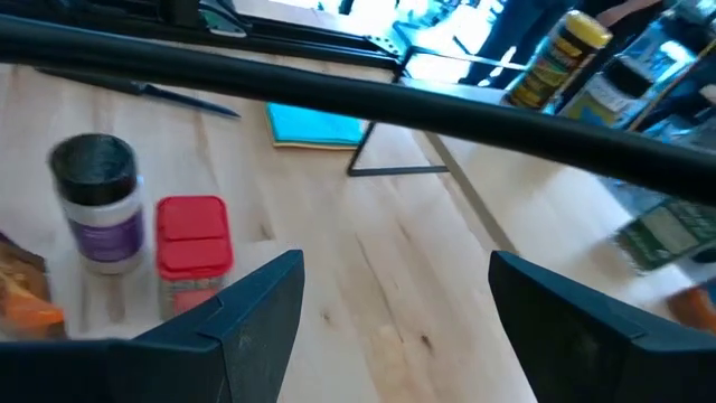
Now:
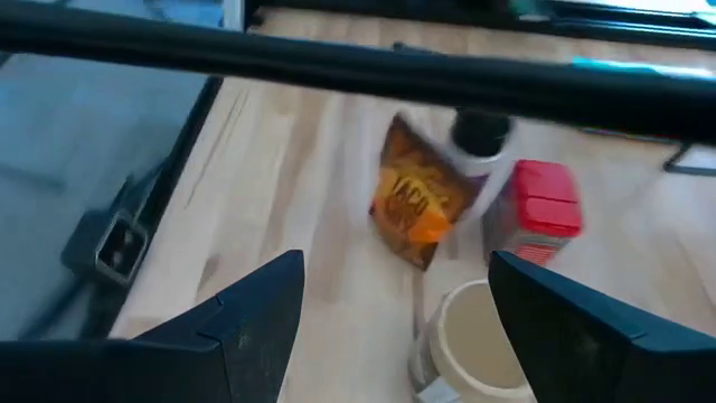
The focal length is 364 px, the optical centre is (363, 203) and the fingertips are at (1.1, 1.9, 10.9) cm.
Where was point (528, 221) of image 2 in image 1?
[169, 270]
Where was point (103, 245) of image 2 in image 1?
out of view
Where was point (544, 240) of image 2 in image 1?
[194, 284]
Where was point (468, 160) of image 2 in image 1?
[90, 210]
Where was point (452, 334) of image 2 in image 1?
out of view
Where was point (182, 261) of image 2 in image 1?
out of view
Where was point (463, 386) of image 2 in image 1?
out of view
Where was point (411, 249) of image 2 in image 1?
[33, 334]
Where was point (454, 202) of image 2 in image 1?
[34, 277]
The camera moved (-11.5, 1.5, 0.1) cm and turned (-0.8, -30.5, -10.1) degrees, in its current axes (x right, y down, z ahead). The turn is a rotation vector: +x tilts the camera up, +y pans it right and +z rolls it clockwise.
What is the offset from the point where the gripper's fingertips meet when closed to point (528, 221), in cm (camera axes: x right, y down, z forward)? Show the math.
In image 1: (169, 270)
Lens distortion: small
Corrected for the turn = (169, 270) rotated by (0.8, 30.5, 10.1) degrees = (371, 242)
Parallax in x = 371 - 528 = -157 px
Pixels from centre = 371 - 363 = 8 px
Depth = (focal length * move right - pixels from centre * move ahead) / parallax = (364 * (-11.5) - 8 * 0.1) / (-157) = (-4186 - 0.8) / (-157) = -4186.8 / (-157) = 26.7 cm
Right of the camera = (x - centre x) * depth / focal length = (528 - 363) * 26.7 / 364 = 12.1 cm
Down from the camera = (y - centre y) * depth / focal length = (221 - 203) * 26.7 / 364 = 1.3 cm
From the fingertips = (right, down, depth) - fingertips = (12.1, 1.3, 26.7) - (1.1, 1.9, 10.9) = (11.0, -0.6, 15.8) cm
Between the fingers? no
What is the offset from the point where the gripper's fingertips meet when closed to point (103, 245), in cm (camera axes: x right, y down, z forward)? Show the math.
In image 1: out of view, so can't triangulate
Depth ≈ 25.6 cm
Right of the camera ≈ -18.5 cm
Down from the camera ≈ 3.0 cm
From the fingertips = (right, down, depth) - fingertips = (-18.5, 3.0, 25.6) - (1.1, 1.9, 10.9) = (-19.6, 1.1, 14.7) cm
Between the fingers? no
